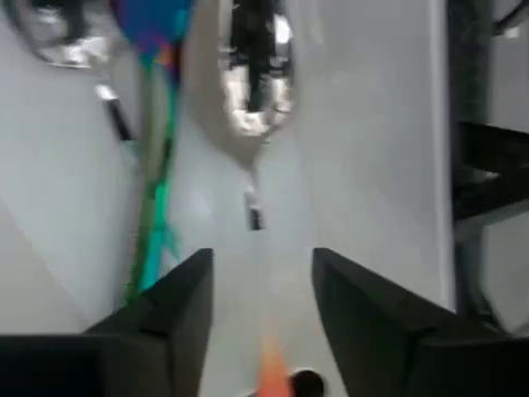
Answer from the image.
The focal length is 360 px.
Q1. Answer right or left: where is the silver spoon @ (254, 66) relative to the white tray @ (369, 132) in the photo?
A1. left

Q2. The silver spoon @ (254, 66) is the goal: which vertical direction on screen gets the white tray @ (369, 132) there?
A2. up

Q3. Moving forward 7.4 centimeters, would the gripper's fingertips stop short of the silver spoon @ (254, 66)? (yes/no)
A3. no

